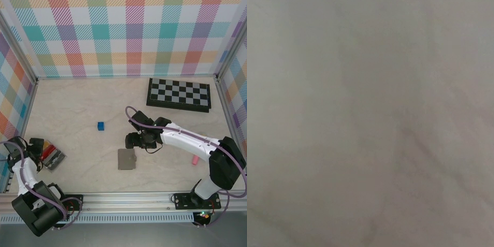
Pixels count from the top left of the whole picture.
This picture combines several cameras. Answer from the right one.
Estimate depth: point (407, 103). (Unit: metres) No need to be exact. 0.14 m
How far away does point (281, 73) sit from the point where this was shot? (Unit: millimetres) 122 mm
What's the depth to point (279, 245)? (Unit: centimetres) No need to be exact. 12 cm
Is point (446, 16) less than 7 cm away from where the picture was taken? no
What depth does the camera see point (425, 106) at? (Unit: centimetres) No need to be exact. 14 cm
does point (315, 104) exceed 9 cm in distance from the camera yes
